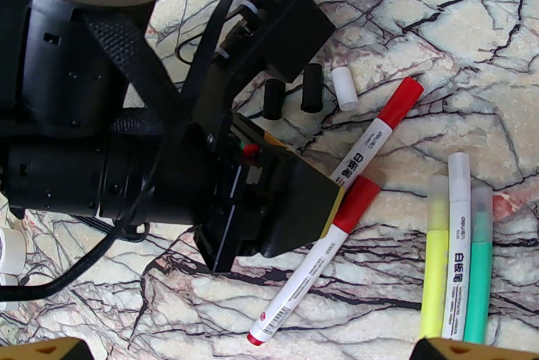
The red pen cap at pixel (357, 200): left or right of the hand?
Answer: right
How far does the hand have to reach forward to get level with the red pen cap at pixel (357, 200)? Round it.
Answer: 15 centimeters
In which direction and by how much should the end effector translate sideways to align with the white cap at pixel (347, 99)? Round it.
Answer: 6 centimeters to the right
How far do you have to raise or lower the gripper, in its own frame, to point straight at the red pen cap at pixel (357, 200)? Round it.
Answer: 6 centimeters down
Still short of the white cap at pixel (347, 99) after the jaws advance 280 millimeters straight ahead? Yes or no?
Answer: no
